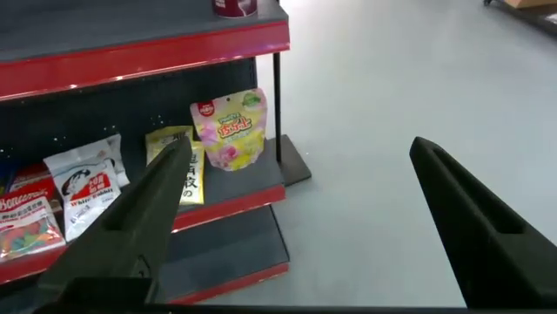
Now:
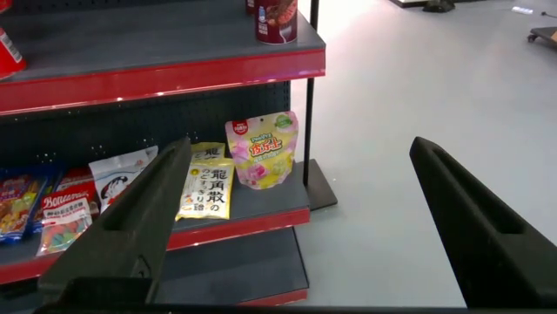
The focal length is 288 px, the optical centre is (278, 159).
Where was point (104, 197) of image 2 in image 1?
[65, 194]
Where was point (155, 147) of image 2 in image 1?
[117, 136]
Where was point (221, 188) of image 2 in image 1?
[192, 173]
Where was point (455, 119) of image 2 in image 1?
[419, 85]
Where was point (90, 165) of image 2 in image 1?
[46, 160]
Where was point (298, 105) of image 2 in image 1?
[264, 80]
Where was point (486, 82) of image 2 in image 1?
[446, 47]
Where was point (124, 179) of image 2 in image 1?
[87, 172]
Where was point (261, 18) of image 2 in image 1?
out of view
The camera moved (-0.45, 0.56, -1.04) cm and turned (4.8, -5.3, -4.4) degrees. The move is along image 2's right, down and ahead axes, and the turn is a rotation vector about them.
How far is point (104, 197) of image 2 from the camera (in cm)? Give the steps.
Same point in image 1: (65, 194)
Lens distortion: small
With the camera's turn undone = (65, 194) rotated by (-4.8, 5.3, 4.4) degrees = (99, 201)
Disparity in x = 99 - 104 = -5 px, too small to triangulate
Estimated depth: about 70.5 cm
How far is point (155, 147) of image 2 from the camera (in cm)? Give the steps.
Same point in image 1: (117, 136)
Lens distortion: small
With the camera's turn undone = (117, 136) rotated by (-4.8, 5.3, 4.4) degrees = (152, 150)
Disparity in x = 152 - 155 = -3 px, too small to triangulate
Estimated depth: about 85.2 cm
